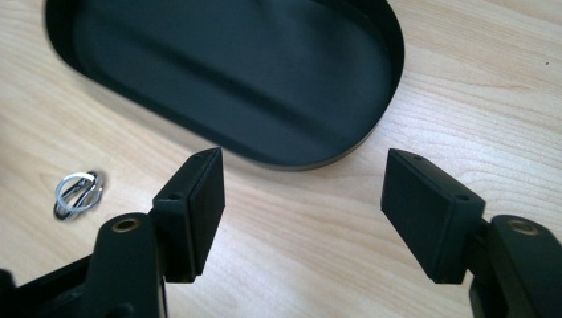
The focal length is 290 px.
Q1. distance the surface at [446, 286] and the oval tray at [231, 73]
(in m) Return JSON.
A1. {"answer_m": 0.218}

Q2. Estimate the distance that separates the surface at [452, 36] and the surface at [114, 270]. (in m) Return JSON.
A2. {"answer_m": 0.254}

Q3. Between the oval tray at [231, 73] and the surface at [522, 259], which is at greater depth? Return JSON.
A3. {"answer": "oval tray at [231, 73]"}

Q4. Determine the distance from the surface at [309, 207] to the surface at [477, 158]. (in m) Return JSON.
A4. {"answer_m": 0.121}

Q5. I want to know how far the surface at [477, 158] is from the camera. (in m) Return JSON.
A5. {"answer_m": 0.197}

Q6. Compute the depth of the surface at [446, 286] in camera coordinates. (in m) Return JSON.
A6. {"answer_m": 0.186}

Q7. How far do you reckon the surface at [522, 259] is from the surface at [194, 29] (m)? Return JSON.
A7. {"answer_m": 0.261}

